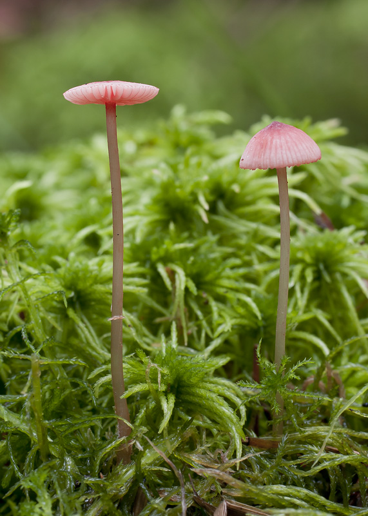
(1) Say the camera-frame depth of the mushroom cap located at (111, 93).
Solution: Depth: 86 mm.
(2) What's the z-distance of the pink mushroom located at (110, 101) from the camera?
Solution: 90 mm or so.
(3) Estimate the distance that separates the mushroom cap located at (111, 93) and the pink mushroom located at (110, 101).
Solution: I'd say 4 mm.
